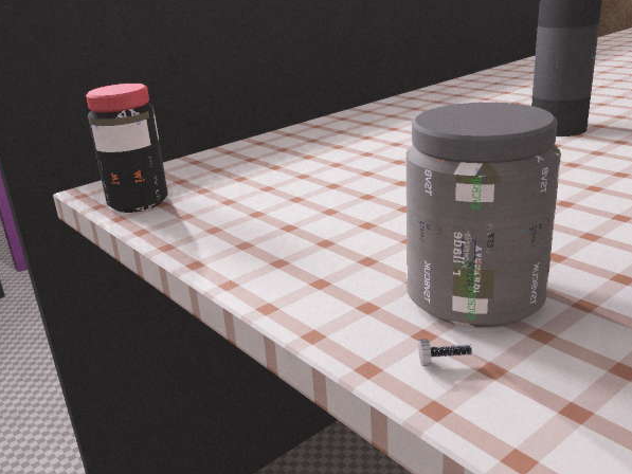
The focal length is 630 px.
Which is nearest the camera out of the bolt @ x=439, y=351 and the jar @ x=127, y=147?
The bolt
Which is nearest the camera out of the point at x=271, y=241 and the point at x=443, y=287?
The point at x=443, y=287
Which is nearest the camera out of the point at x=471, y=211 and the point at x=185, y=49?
The point at x=471, y=211
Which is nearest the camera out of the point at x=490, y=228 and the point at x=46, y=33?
The point at x=490, y=228
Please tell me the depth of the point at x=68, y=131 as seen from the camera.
80.0 cm
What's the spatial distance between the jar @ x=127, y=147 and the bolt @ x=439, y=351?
34.9 cm
